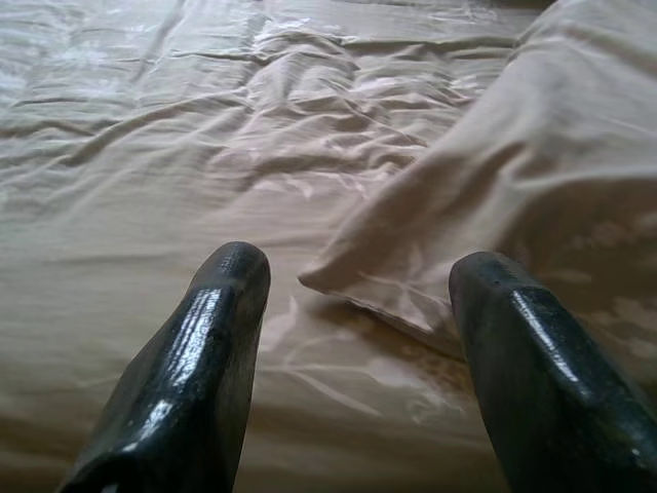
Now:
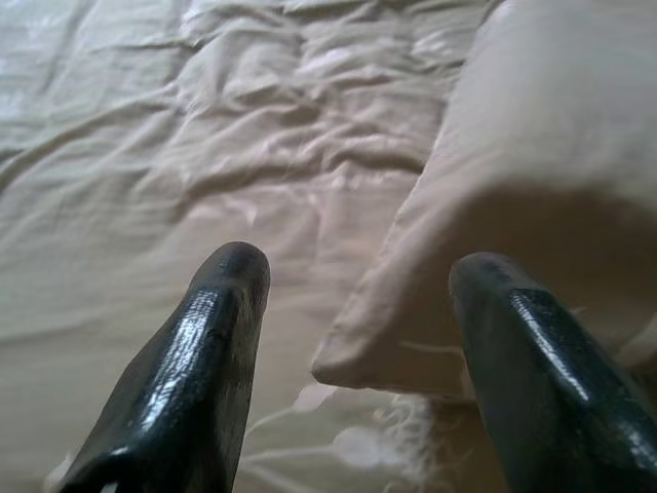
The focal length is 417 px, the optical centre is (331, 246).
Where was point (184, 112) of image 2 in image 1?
[253, 110]
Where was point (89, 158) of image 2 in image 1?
[173, 134]
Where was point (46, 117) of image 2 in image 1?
[137, 100]
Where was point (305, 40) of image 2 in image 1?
[358, 68]
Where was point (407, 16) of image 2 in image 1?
[446, 60]
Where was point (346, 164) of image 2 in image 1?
[389, 164]
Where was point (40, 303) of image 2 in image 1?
[130, 235]
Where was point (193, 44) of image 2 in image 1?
[263, 59]
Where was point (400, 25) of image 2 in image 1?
[440, 66]
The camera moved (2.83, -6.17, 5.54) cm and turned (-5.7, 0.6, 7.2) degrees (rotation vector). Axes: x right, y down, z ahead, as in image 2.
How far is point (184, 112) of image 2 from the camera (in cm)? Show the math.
Same point in image 1: (253, 110)
Lens distortion: small
Without the rotation = (253, 110) rotated by (5.7, -0.6, -7.2) degrees = (226, 74)
Shift in x = 226 - 184 = 42 px
Pixels from centre = 226 - 331 = -105 px
Depth = (focal length × move right - pixels from centre × move ahead) / shift = (417 × 2.83 - (-105) × 5.54) / 42 = (1180.11 - (-581.7)) / 42 = 1761.81 / 42 = 41.9 cm
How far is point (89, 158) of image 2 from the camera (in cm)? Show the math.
Same point in image 1: (173, 134)
Lens distortion: small
Without the rotation = (173, 134) rotated by (5.7, -0.6, -7.2) degrees = (147, 110)
Shift in x = 147 - 89 = 58 px
Pixels from centre = 147 - 331 = -184 px
Depth = (focal length × move right - pixels from centre × move ahead) / shift = (417 × 2.83 - (-184) × 5.54) / 58 = (1180.11 - (-1019.36)) / 58 = 2199.47 / 58 = 37.9 cm
